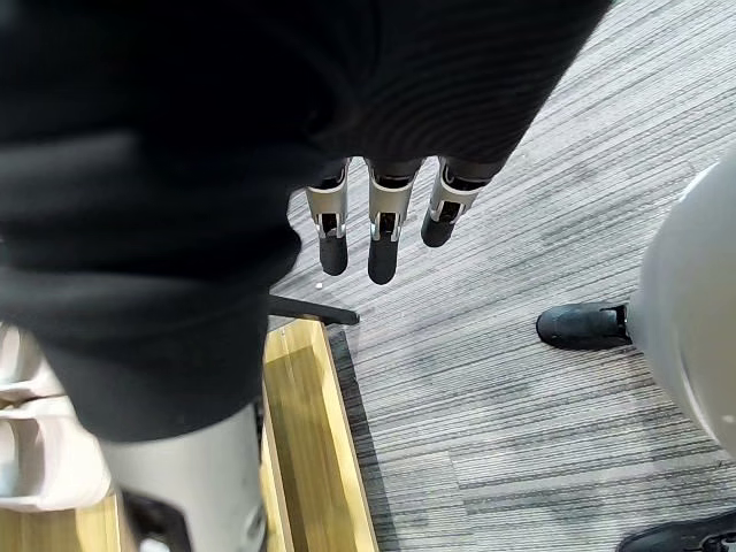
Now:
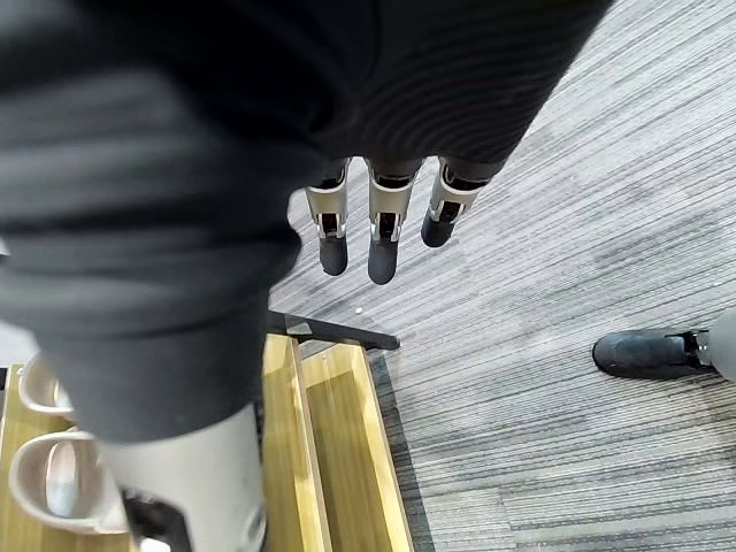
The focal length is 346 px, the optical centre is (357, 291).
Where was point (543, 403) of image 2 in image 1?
[491, 372]
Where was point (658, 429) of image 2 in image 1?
[591, 394]
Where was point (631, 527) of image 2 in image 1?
[565, 482]
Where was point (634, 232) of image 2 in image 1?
[578, 211]
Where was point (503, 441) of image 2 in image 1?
[454, 408]
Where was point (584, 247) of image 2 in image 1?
[533, 225]
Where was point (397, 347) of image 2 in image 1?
[357, 322]
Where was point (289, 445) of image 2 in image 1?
hidden
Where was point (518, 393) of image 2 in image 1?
[468, 364]
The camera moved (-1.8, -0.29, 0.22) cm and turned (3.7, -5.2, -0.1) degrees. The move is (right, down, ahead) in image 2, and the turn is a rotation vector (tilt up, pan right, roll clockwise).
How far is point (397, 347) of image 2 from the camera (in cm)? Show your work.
Same point in image 1: (357, 322)
Lens distortion: small
Without the rotation = (357, 322) rotated by (-3.7, 5.2, 0.1) degrees = (389, 345)
Disparity in x = 389 − 397 = -8 px, too small to triangulate
Estimated depth ≈ 70.2 cm
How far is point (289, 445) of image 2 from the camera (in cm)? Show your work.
Same point in image 1: hidden, so can't triangulate
Estimated depth ≈ 45.7 cm
